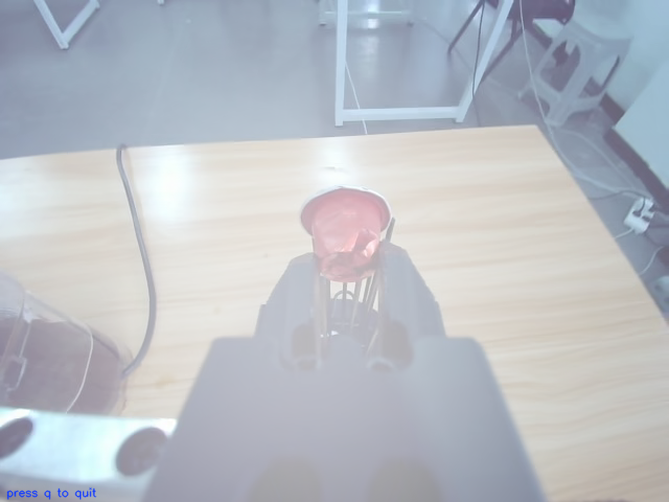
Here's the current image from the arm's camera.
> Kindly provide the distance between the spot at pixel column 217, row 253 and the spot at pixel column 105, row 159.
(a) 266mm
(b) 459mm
(a) 266mm
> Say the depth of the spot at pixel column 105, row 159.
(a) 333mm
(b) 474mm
(b) 474mm
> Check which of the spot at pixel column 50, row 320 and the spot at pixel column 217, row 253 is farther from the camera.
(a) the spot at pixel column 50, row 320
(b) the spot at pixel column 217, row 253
(b) the spot at pixel column 217, row 253
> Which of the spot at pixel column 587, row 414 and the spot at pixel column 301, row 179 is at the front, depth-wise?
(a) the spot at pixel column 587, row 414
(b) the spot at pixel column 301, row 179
(a) the spot at pixel column 587, row 414
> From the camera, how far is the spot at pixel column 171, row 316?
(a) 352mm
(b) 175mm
(a) 352mm
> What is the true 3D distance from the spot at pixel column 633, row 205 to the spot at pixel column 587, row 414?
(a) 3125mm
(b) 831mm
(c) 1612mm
(c) 1612mm
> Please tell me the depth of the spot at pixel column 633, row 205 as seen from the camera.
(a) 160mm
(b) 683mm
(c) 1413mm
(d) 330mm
(c) 1413mm
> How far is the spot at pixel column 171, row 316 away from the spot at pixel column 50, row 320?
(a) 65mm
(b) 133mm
(b) 133mm
